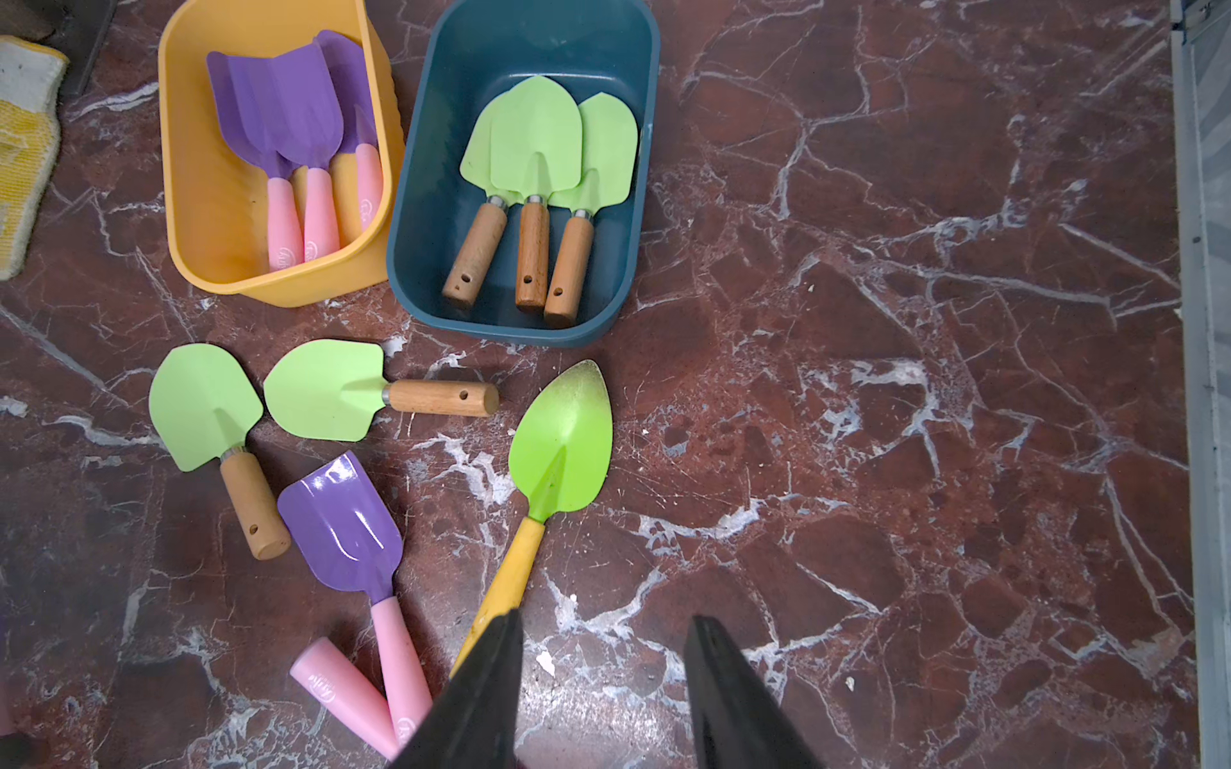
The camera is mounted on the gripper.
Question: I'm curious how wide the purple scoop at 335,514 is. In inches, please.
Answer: 2.6in

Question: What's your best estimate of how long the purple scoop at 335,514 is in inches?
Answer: 3.9in

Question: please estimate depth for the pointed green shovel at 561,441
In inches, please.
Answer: 12.6in

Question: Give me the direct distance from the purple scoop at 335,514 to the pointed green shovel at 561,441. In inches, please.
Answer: 6.7in

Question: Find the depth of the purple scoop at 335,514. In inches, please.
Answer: 12.3in

